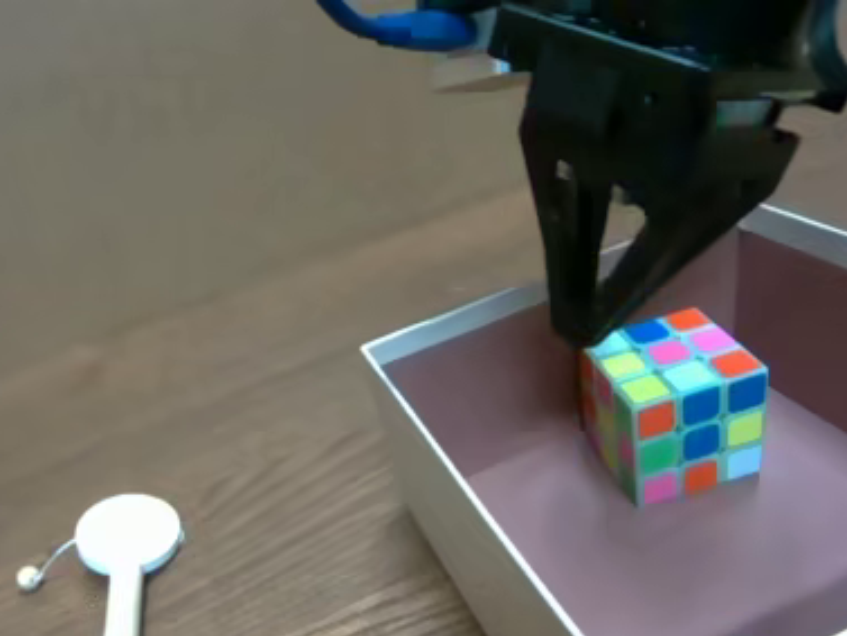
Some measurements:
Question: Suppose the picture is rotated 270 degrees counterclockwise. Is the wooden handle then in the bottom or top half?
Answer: top

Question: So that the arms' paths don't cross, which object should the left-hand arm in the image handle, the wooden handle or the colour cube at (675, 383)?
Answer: the wooden handle

